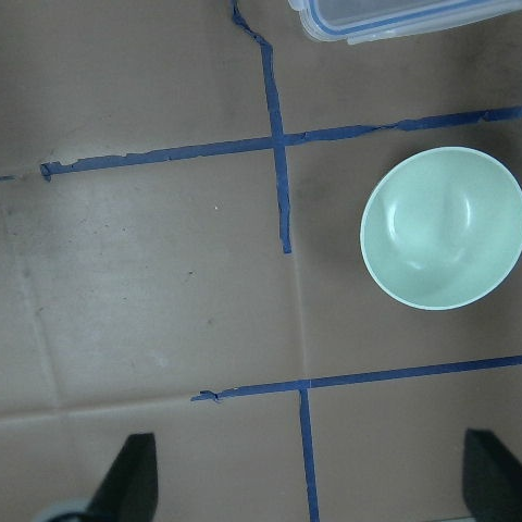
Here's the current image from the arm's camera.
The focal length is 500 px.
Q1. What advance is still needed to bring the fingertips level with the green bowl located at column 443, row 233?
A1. Roughly 11.9 in.

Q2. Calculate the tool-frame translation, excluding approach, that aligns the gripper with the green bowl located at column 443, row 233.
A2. 5.7 in right and 2.2 in up.

